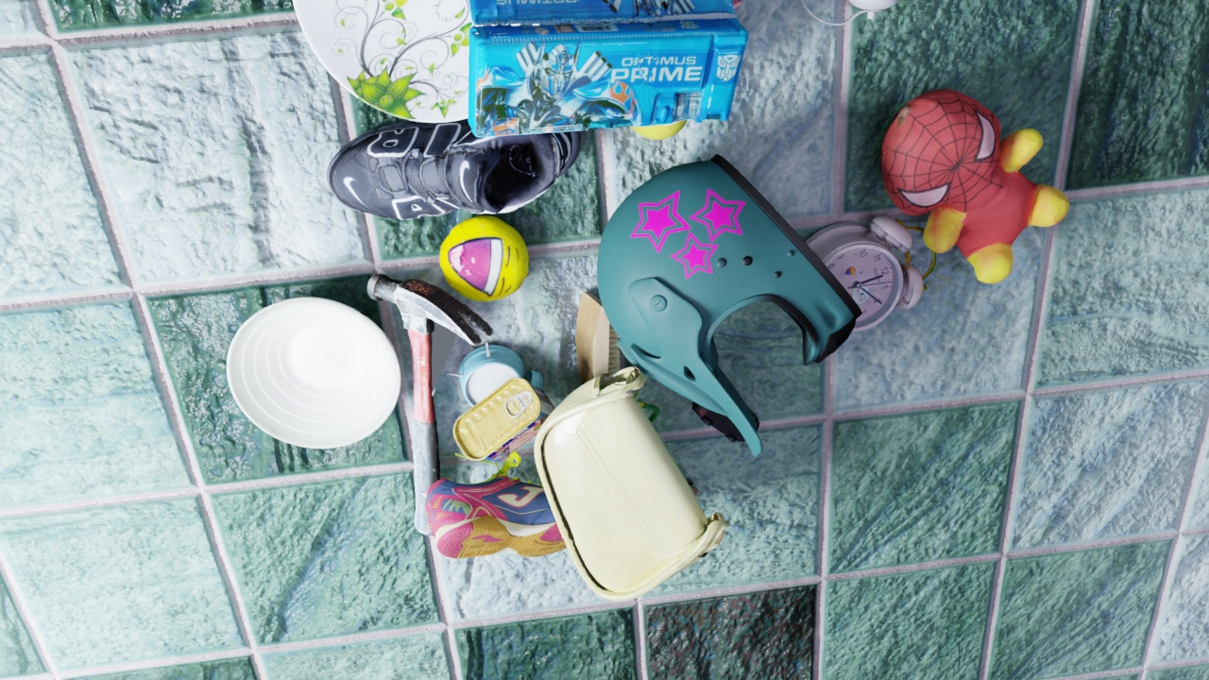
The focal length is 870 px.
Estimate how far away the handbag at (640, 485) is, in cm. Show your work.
Opposite edges: (568, 394), (670, 576)
Physical span ≈ 22.1 cm
Span in the image = √((670 - 568)² + (576 - 394)²) = 209 px
Distance = focal length · physical span / span in the image = 870 · 22.1 / 209 = 92.0 cm
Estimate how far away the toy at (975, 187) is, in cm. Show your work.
Opposite edges: (917, 95), (1051, 226)
Physical span ≈ 19.2 cm
Span in the image = √((1051 - 917)² + (226 - 95)²) = 187 px
Distance = focal length · physical span / span in the image = 870 · 19.2 / 187 = 89.3 cm
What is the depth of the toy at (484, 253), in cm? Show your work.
Opposite edges: (439, 258), (529, 258)
Physical span ≈ 9.4 cm
Span in the image = 529 - 439 = 90 px
Distance = focal length · physical span / span in the image = 870 · 9.4 / 90 = 90.9 cm
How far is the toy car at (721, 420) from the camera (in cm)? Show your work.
Opposite edges: (691, 408), (759, 424)
Physical span ≈ 8.1 cm
Span in the image = √((759 - 691)² + (424 - 408)²) = 70 px
Distance = focal length · physical span / span in the image = 870 · 8.1 / 70 = 100.7 cm
